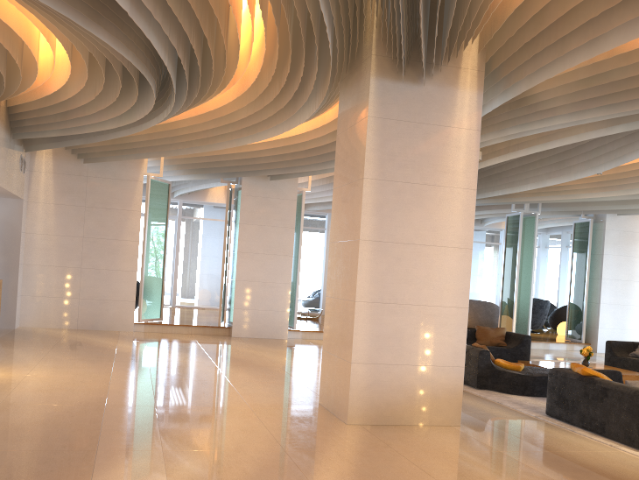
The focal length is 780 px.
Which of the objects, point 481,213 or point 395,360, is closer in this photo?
point 395,360

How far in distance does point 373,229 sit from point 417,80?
1612mm

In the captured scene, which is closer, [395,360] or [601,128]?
[395,360]

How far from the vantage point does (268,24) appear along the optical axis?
33.7 ft

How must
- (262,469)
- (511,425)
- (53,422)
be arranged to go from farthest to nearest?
1. (511,425)
2. (53,422)
3. (262,469)

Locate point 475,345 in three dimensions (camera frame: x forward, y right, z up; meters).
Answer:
(11.36, 2.32, -1.57)

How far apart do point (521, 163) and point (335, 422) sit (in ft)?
27.8

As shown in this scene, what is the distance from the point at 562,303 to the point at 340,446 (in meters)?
20.6

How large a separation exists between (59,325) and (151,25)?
1079 centimetres

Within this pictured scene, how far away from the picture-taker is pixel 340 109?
9.06 m

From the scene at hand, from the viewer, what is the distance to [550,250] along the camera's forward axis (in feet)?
88.6

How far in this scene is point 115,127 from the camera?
472 inches

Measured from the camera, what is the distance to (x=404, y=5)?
20.4 feet

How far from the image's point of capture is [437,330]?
802 cm

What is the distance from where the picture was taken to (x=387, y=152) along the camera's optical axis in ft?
26.1

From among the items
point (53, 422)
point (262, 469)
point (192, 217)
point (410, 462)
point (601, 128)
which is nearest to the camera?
point (262, 469)

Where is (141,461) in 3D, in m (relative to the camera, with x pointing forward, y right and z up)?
(5.86, -1.35, -1.67)

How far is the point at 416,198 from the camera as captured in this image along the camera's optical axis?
8.00 metres

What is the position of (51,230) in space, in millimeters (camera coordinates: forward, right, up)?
(16578, -5601, 180)

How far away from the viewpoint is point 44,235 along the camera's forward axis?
16550 mm

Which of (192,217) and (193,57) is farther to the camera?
(192,217)

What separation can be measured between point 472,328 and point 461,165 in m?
14.2

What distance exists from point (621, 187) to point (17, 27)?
1137 centimetres
